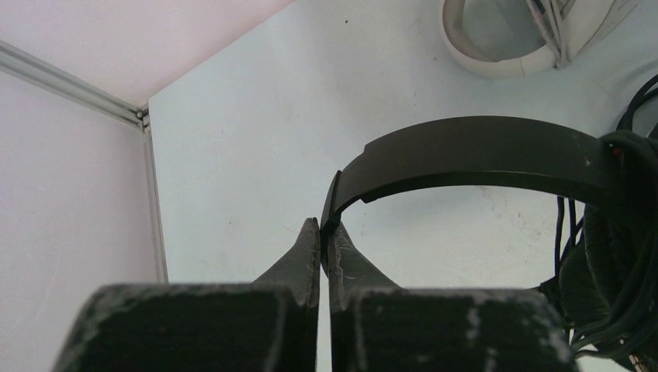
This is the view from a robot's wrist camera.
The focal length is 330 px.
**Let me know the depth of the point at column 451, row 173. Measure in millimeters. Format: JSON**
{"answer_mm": 93}

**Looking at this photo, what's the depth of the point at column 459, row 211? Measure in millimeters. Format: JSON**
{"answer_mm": 397}

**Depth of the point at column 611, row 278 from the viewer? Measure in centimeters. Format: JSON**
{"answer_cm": 11.2}

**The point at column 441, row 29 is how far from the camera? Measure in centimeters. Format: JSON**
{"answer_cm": 41.4}

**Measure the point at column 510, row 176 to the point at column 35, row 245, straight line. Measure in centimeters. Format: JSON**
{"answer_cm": 60.9}

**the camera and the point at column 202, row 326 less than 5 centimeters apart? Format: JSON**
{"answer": true}

